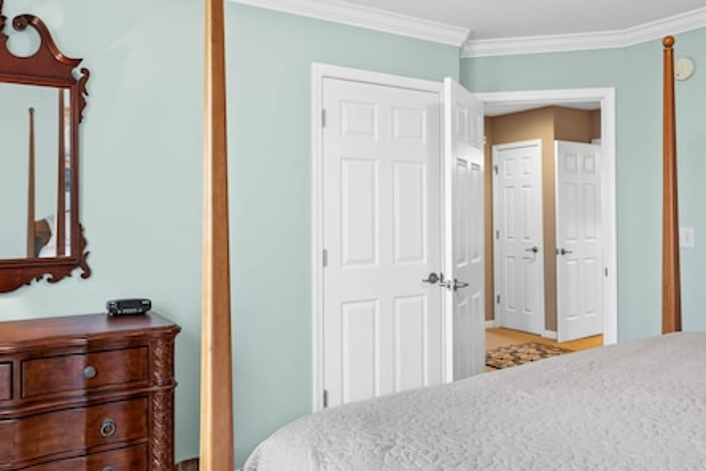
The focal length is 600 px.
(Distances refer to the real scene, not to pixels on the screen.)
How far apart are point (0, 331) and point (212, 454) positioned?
3.96ft

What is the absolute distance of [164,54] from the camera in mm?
2715

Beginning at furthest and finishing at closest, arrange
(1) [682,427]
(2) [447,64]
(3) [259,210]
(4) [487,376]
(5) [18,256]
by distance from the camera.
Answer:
(2) [447,64] → (3) [259,210] → (5) [18,256] → (4) [487,376] → (1) [682,427]

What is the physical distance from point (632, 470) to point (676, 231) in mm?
1772

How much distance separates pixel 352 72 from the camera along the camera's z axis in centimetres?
316

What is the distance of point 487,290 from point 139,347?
16.5ft

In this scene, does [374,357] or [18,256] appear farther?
[374,357]

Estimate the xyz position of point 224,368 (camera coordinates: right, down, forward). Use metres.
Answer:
(-0.28, 0.29, 1.33)

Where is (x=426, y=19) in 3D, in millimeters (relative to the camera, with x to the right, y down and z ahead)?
(417, -1208, 3324)

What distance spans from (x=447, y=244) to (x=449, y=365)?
2.30 ft

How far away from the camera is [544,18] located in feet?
10.8

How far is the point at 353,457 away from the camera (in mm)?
1122

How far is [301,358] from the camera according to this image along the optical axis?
304 cm

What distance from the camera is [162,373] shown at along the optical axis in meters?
2.20

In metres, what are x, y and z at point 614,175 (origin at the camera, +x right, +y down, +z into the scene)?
(1.65, -0.38, 3.67)

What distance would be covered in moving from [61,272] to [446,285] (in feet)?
5.69

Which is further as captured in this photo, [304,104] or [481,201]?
[481,201]

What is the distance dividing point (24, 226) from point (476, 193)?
7.56ft

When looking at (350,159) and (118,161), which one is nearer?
(118,161)

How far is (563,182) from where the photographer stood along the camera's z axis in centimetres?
591

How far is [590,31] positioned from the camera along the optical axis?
353 centimetres

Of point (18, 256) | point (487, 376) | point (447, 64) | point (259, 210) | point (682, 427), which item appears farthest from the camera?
point (447, 64)

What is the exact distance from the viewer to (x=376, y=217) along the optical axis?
3.21 metres
